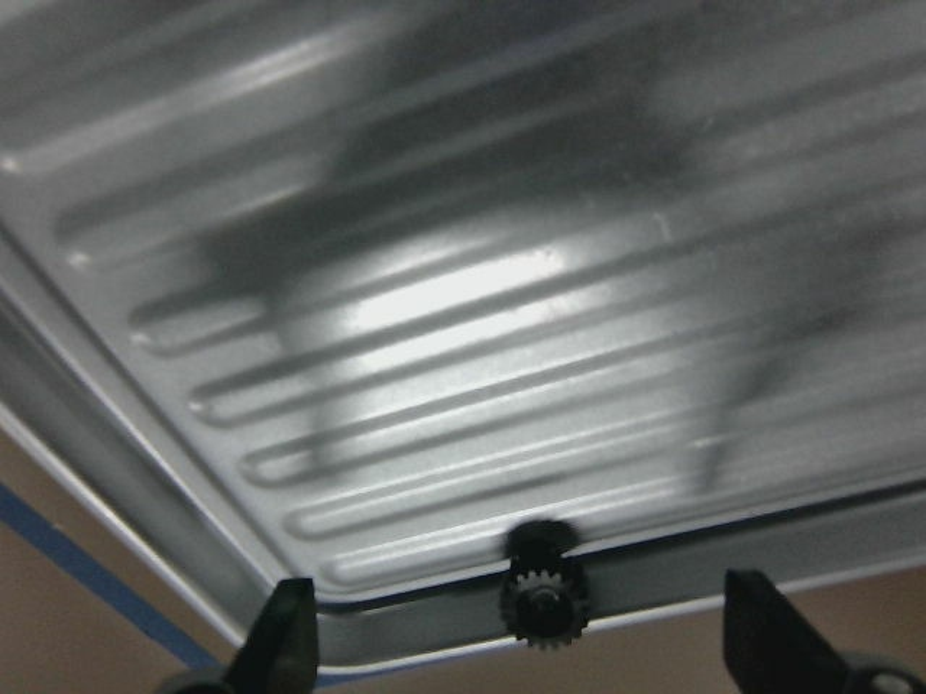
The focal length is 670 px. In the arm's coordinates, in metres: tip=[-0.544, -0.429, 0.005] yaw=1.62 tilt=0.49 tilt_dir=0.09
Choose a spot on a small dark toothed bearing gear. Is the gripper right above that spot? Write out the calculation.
Small dark toothed bearing gear: at (544, 592)
Going straight down, the gripper lands at: (515, 589)
Offset right in the picture ≈ 0.007 m
Offset up in the picture ≈ 0.004 m
Picture right, in the arm's axes = (cos(yaw), sin(yaw)) = (cos(1.62), sin(1.62)) = (-0.049, 0.999)
Picture up, in the arm's axes = (-sin(yaw), cos(yaw)) = (-0.999, -0.049)
Move = offset right * picture right + offset up * picture up = 0.007 * (-0.049, 0.999) + 0.004 * (-0.999, -0.049) = (-0.004, 0.007) m
Goal = tip + move = (-0.544, -0.429) + (-0.004, 0.007) = (-0.548, -0.422) m
Distance to move = sqrt((-0.004)^2 + 0.007^2) = 0.008 m
Lined up (within 0.02 m)? 0.008 < 0.02, so yes
